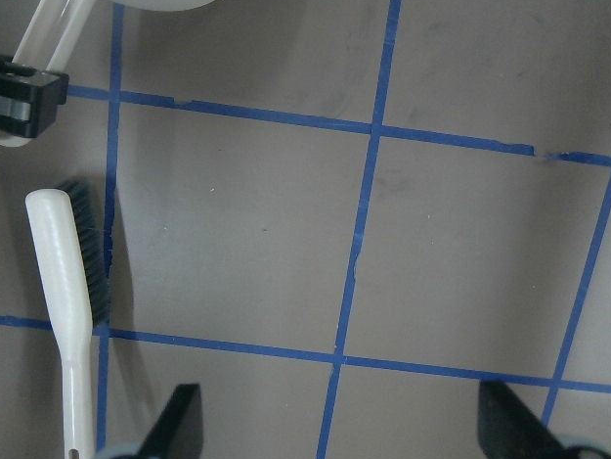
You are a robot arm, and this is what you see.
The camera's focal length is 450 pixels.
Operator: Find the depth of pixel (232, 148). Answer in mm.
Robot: Around 428 mm.
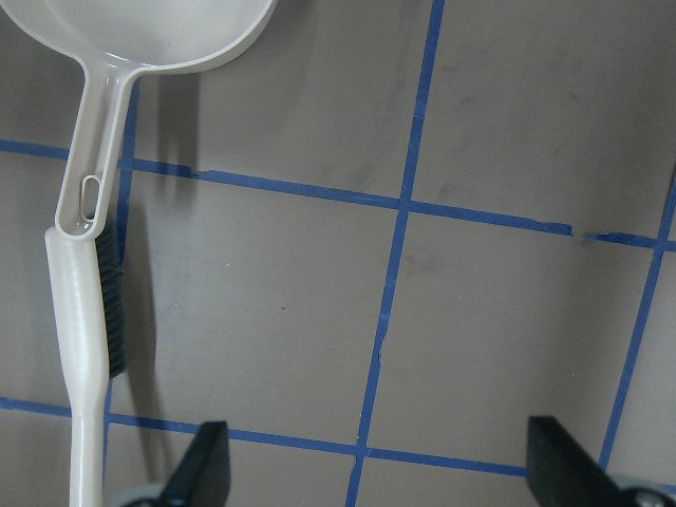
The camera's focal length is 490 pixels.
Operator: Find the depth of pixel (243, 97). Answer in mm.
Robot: Around 416 mm.
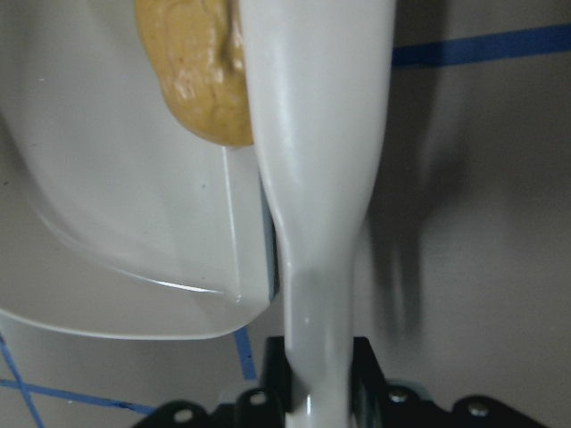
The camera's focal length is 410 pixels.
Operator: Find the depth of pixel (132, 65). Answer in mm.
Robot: Around 200 mm.
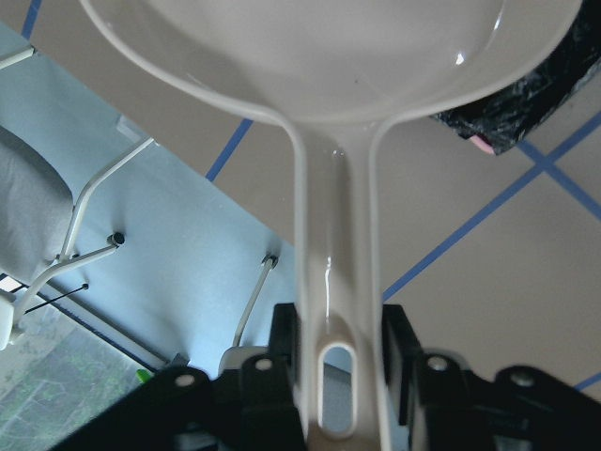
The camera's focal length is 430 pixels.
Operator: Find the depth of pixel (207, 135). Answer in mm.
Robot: Around 429 mm.
